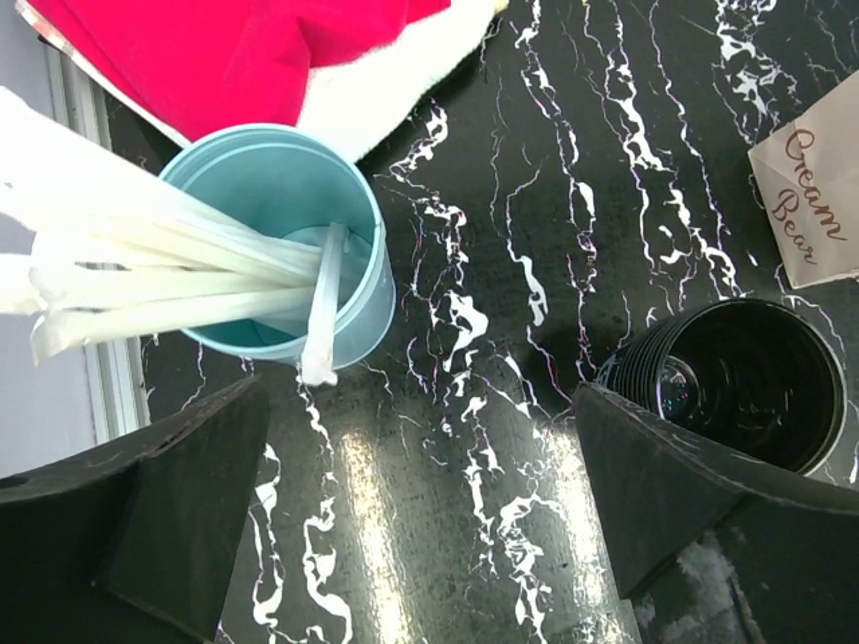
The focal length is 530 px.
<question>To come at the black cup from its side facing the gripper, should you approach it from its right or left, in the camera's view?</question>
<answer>left</answer>
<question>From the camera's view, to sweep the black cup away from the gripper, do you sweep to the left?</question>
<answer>no</answer>
